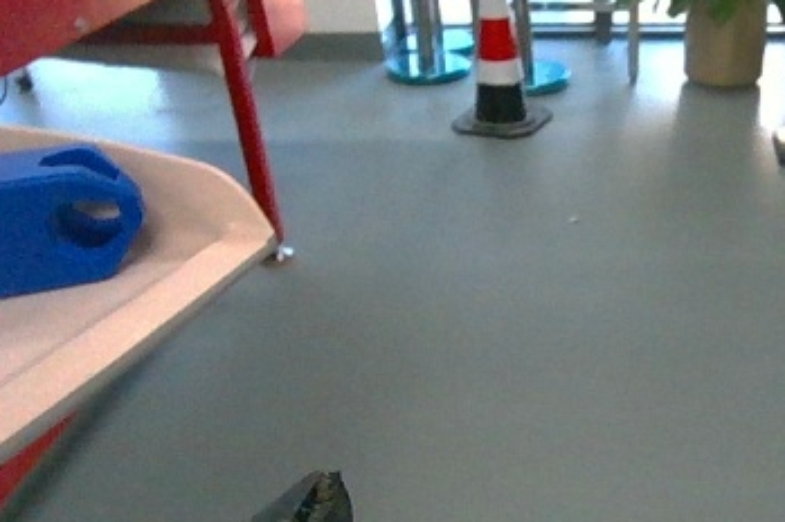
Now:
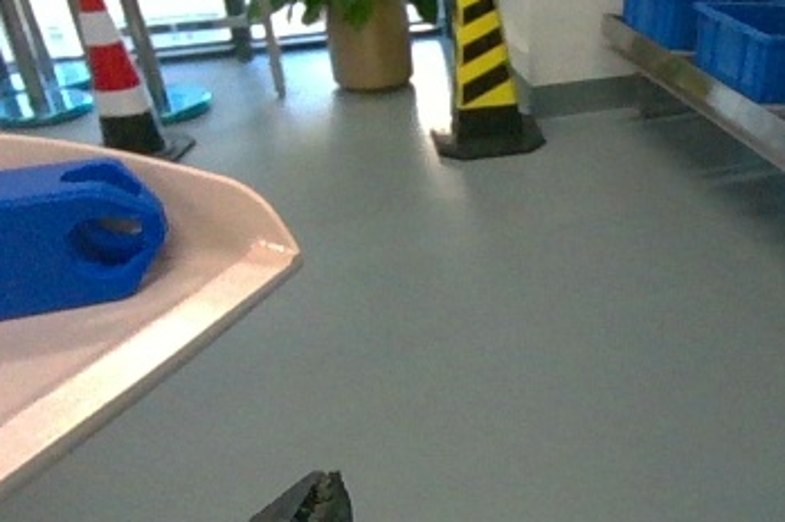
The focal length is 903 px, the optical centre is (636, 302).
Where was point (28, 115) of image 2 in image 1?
[415, 74]
